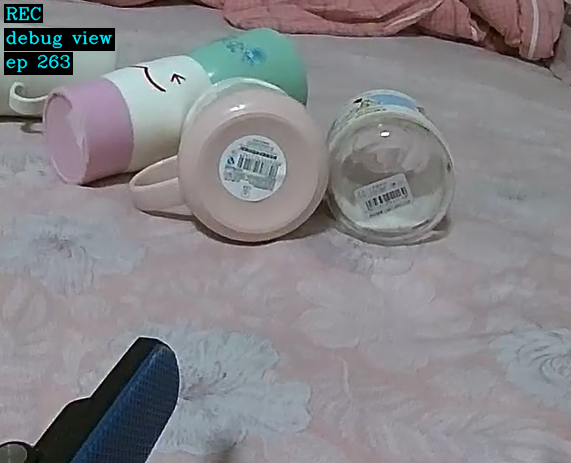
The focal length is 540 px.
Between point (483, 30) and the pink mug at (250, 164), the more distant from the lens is point (483, 30).
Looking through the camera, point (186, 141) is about 11.0 inches away.
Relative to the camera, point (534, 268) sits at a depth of 12.0 inches.
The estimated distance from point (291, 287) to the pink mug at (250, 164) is 2.6 inches.
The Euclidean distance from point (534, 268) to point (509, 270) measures 0.8 inches.
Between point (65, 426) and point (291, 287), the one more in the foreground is point (65, 426).
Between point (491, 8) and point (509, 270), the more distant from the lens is point (491, 8).
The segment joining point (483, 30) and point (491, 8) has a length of 2.5 inches.
